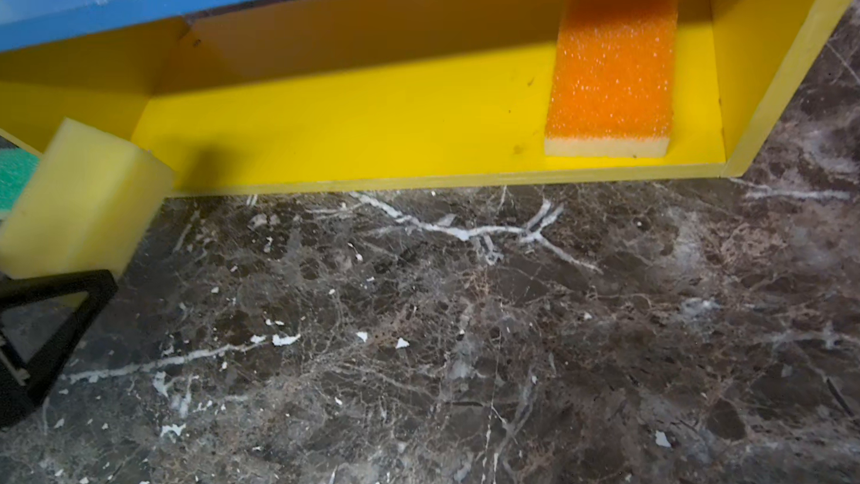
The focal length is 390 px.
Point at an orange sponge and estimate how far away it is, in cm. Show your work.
Position in the image: (611, 70)
Opposite edges: (554, 63), (674, 68)
Size in pixels = √((674 − 554)² + (68 − 63)²) = 120 px
Physical size ≈ 6.8 cm
Depth = focal length × physical size / size in pixels = 390 × 6.8 / 120 = 22.1 cm
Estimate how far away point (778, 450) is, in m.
0.181
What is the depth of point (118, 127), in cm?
36.3
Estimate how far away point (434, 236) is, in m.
0.267
